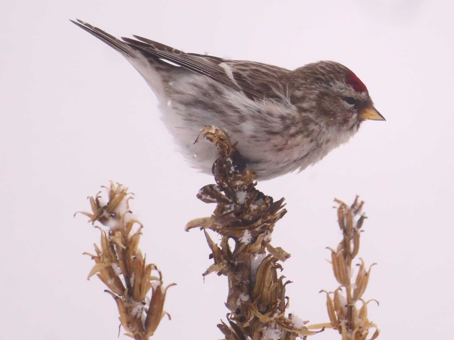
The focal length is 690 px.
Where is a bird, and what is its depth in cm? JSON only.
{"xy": [250, 105], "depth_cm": 25.3}
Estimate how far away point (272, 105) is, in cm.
25.3
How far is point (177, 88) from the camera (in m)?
0.268
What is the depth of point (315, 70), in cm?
27.4
